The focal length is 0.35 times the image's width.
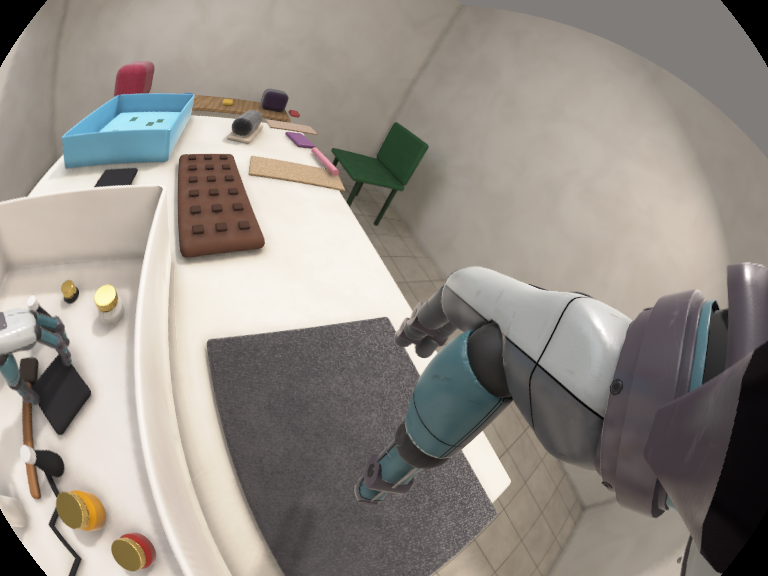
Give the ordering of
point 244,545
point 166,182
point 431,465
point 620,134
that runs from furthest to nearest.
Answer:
point 620,134 → point 166,182 → point 244,545 → point 431,465

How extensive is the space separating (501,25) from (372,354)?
3.113 metres

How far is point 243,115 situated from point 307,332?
3.691 ft

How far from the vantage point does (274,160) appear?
962 mm

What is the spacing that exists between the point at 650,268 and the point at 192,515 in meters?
2.133

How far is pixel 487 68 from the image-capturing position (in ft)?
5.862

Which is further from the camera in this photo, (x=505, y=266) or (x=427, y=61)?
(x=427, y=61)

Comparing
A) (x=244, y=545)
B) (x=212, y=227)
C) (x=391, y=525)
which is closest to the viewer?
(x=244, y=545)

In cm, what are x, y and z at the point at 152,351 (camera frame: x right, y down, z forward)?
(-29.2, 8.0, 24.1)

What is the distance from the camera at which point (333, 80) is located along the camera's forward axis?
2191mm

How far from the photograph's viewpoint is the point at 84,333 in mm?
258

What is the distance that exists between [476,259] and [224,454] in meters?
2.205

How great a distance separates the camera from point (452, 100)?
7.121ft

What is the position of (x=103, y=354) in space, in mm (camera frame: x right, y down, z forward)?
(-485, 115, 267)

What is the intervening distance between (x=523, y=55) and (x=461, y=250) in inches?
77.41

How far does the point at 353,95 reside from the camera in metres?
2.430

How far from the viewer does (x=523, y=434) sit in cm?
158.8

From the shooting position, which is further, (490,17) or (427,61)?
(427,61)

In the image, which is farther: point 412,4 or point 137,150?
point 412,4

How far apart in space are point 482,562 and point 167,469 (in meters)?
1.634

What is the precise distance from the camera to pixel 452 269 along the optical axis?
2398mm

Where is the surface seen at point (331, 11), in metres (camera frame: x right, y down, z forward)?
(-0.500, -2.635, 1.525)

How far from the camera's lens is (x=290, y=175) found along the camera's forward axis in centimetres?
92.9
